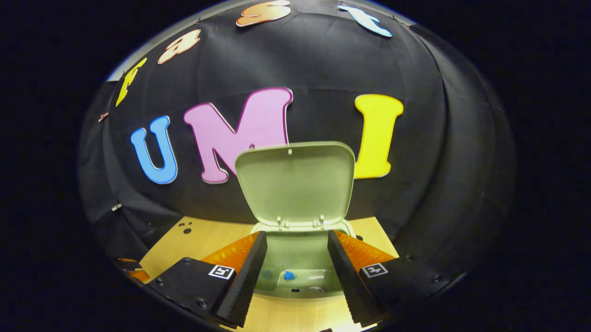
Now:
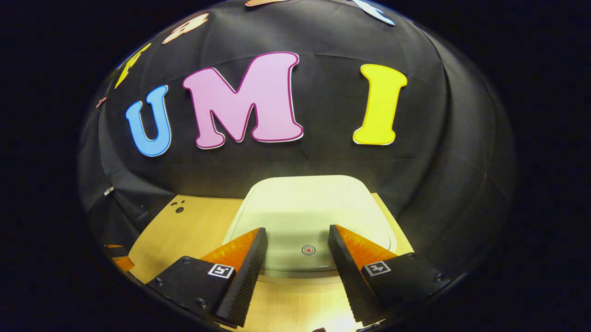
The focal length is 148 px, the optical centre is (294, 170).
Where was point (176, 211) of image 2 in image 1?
[184, 232]
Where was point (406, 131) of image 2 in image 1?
[402, 160]
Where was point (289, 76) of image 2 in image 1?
[284, 115]
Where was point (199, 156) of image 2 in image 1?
[204, 186]
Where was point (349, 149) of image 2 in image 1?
hidden
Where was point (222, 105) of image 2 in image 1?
[223, 144]
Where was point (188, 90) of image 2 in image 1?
[189, 125]
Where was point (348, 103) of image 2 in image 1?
[343, 140]
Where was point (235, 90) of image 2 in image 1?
[234, 130]
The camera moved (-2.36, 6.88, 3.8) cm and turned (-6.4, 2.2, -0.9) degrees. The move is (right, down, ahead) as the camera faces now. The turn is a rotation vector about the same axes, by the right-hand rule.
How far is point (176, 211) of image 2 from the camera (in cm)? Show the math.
Match in image 1: (184, 232)
Lens distortion: too large to triangulate
Estimated depth ≈ 56.7 cm
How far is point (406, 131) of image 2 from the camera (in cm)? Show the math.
Match in image 1: (402, 160)
Lens distortion: too large to triangulate
Estimated depth ≈ 38.3 cm
